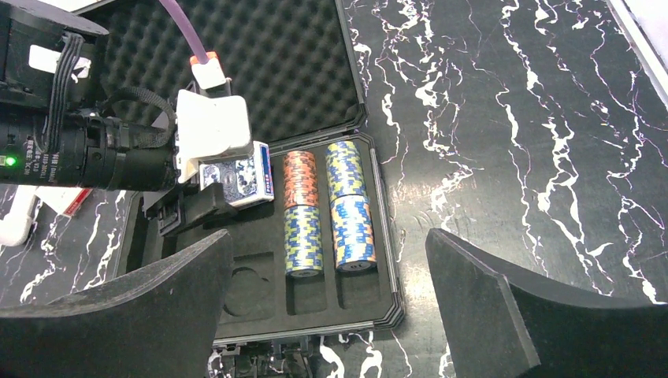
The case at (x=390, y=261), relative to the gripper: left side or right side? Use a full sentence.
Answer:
Relative to the end effector, the case at (x=390, y=261) falls on the right.
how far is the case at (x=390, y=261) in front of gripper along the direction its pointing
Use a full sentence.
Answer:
In the pointing direction, the distance still to close between the jaws and the case at (x=390, y=261) is 0.075 metres.
